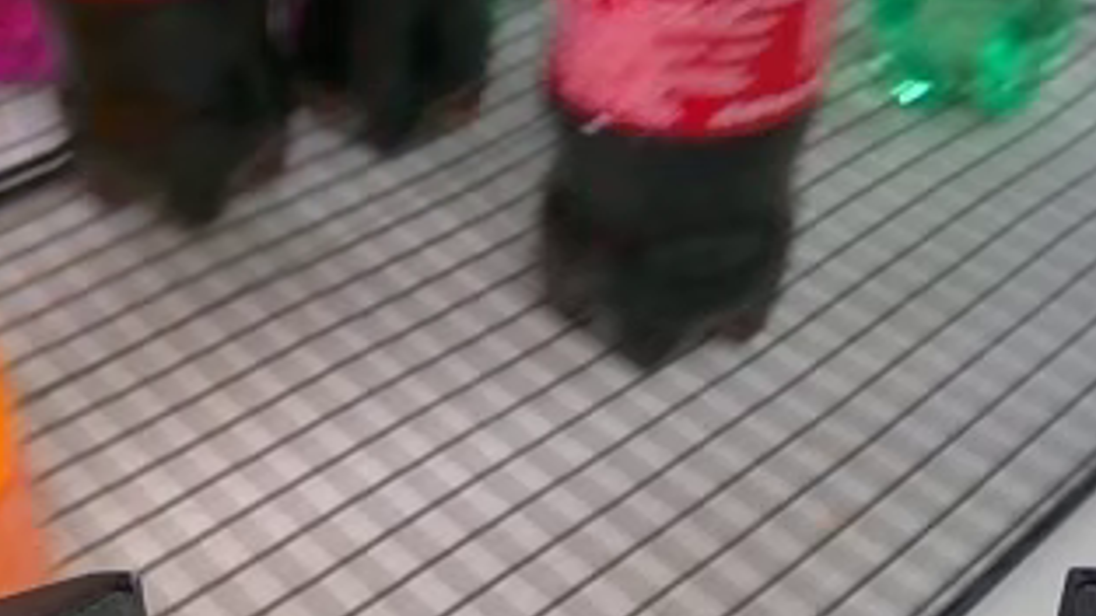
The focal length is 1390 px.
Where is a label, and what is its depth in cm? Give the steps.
Position in the image: (656, 54)
Endpoints: (554, 38), (827, 52)
Span in the image = sqrt((827 - 554)^2 + (52 - 38)^2) = 273 px
Physical span ≈ 5.5 cm
Distance = focal length * physical span / span in the image = 1390 * 5.5 / 273 = 28.0 cm
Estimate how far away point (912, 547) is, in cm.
29.2
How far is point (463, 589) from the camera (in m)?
0.28
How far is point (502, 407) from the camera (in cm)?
32.4
